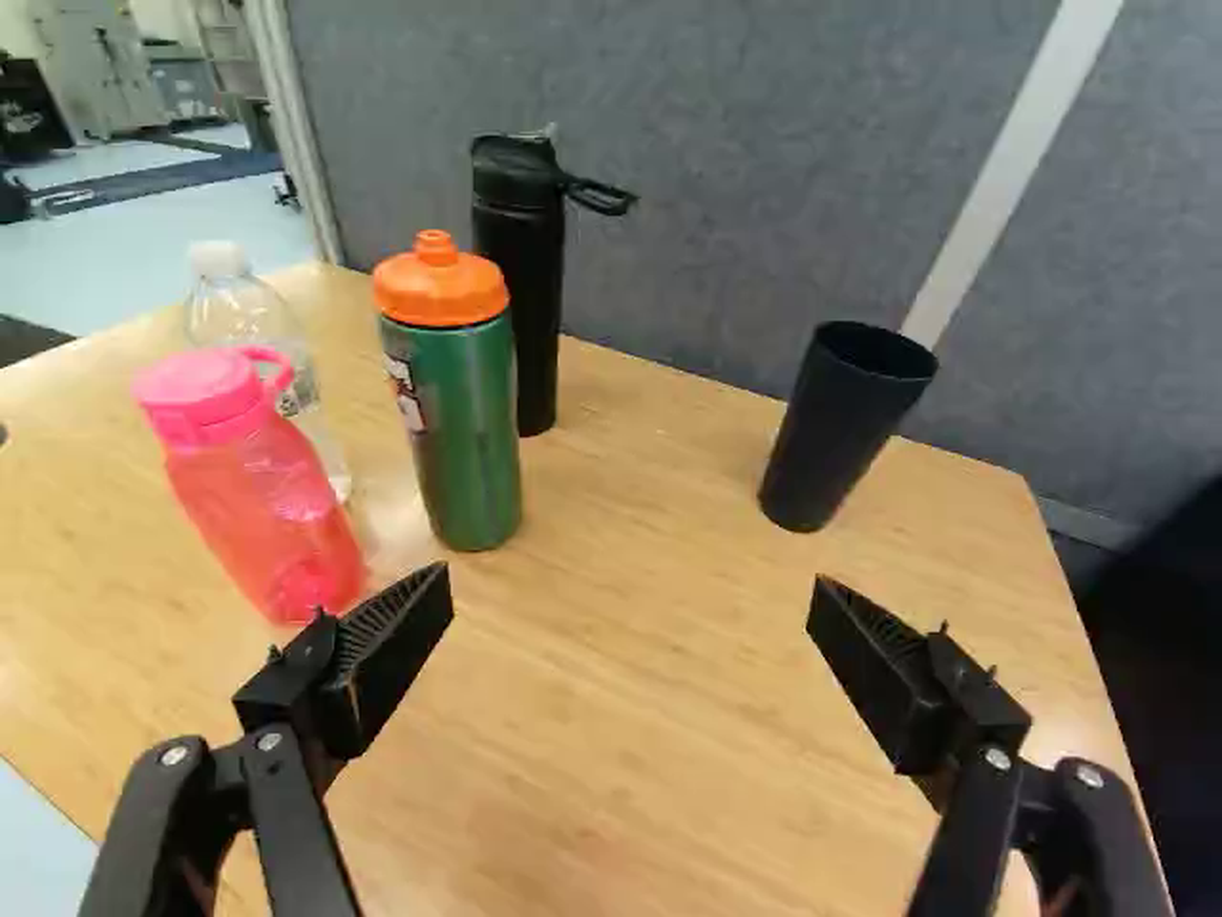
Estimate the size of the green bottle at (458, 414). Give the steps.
Real size ≈ 21.4 cm
Opposite edges: (431, 230), (479, 549)
Size in the image = √((479 - 431)² + (549 - 230)²) = 323 px
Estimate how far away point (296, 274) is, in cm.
69.0
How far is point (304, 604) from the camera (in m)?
0.28
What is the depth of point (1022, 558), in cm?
42.1
